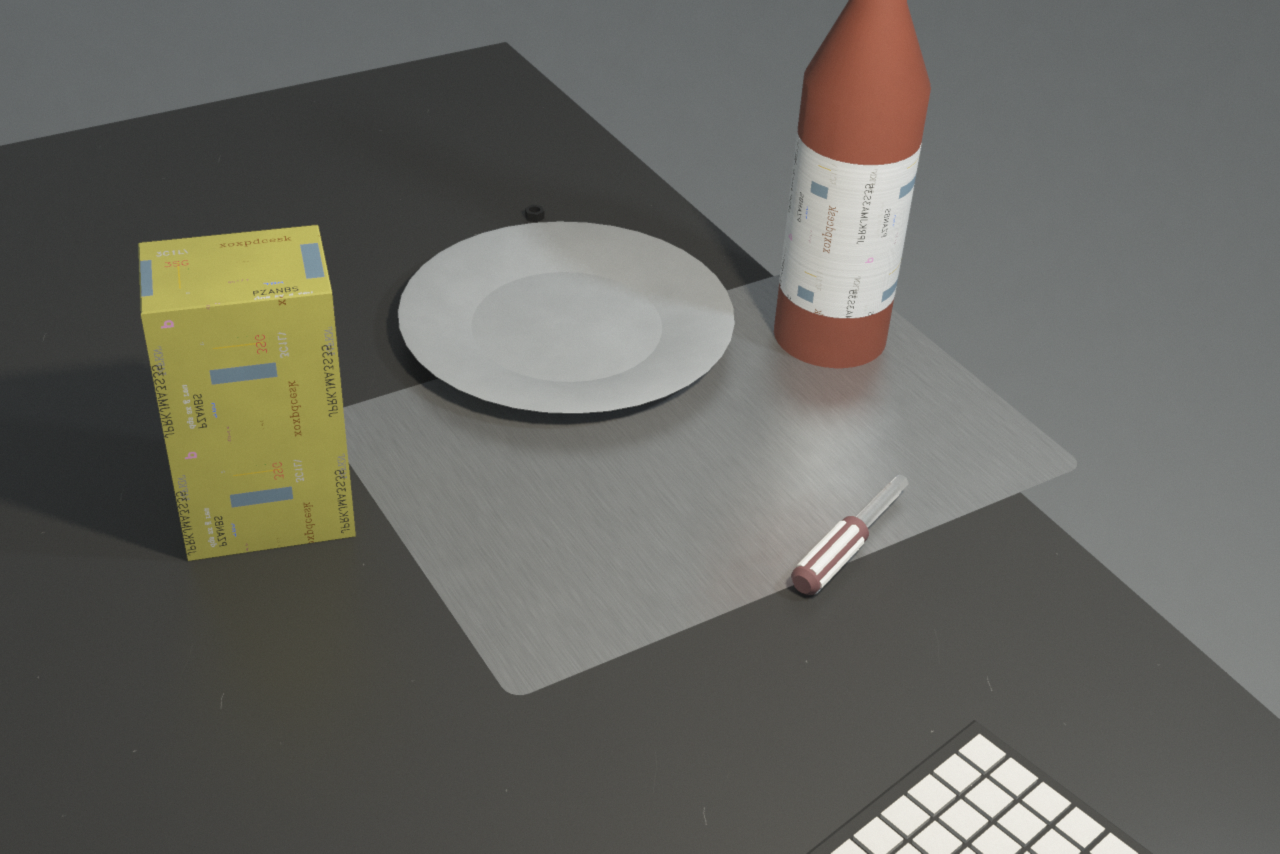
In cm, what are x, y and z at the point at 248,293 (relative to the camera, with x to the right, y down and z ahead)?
(-19.3, -6.6, 76.3)

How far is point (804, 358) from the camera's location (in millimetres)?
1017

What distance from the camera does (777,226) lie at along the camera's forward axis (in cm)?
236.4

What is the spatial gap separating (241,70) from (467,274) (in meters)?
1.802

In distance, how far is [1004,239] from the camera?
7.752ft

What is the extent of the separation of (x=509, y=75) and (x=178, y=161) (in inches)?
11.59

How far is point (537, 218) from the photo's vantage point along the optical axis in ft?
3.735

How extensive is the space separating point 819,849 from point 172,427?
0.383 m

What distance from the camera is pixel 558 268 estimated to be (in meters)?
1.084

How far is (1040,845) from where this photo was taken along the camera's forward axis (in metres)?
0.706

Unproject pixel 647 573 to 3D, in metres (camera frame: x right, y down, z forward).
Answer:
(0.004, 0.081, 0.857)

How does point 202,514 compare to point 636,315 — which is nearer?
point 202,514

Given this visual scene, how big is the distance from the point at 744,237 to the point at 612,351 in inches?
53.38

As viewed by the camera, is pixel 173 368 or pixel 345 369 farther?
pixel 345 369

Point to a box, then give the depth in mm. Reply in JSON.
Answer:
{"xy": [248, 388], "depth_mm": 789}

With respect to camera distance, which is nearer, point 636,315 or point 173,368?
point 173,368

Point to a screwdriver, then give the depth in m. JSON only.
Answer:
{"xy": [842, 542], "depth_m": 0.857}

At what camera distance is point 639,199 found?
1172 millimetres

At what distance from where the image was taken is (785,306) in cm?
101.1
